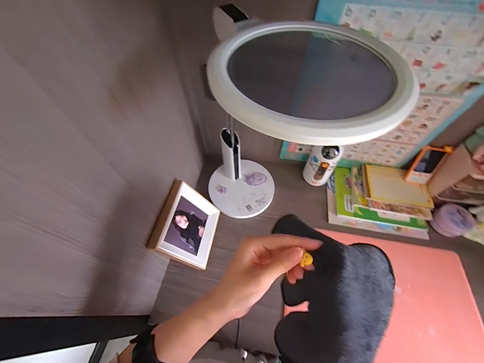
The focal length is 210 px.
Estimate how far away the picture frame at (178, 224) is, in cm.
55.2
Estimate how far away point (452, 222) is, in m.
0.569
